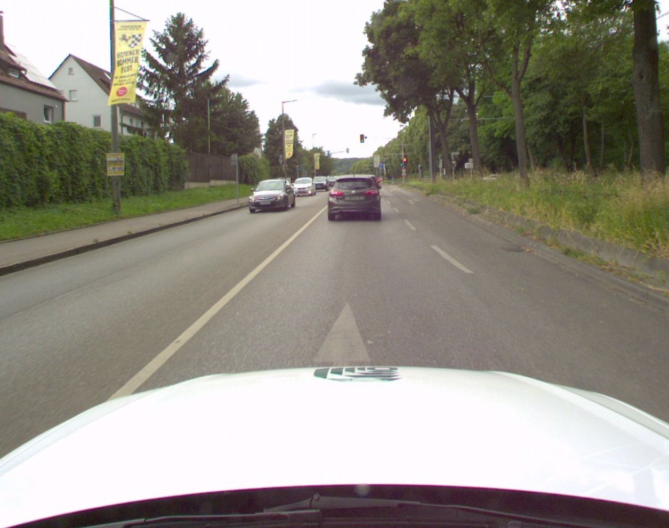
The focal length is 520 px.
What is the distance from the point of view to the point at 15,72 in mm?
34180

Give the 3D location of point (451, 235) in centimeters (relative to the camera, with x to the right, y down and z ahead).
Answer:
(281, -72, 1253)

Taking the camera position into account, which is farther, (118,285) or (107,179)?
(107,179)

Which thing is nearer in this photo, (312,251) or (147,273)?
(147,273)

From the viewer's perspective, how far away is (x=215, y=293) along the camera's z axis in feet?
23.0

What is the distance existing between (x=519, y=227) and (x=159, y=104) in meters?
37.8

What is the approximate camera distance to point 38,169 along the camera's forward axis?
58.5 feet

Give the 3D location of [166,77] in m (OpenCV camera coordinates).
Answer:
(-14.08, -15.32, 41.55)

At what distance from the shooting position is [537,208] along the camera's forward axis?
12137 mm

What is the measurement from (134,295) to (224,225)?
1056 cm

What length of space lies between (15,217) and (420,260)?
13.3 meters

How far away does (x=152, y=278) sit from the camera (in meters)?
8.43

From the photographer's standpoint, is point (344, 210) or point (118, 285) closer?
point (118, 285)

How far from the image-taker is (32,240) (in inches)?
561

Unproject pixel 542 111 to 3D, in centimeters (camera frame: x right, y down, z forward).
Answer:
(1724, -1242, 4097)

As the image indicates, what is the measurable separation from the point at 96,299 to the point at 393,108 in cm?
2418

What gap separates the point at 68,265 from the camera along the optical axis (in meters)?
10.7

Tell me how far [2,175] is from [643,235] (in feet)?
57.7

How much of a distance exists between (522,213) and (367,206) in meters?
5.00

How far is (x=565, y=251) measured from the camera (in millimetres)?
8866

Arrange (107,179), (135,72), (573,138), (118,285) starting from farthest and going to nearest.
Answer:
(573,138), (107,179), (135,72), (118,285)

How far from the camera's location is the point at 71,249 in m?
12.3

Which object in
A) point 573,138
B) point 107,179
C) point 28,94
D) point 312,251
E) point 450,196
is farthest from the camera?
point 573,138
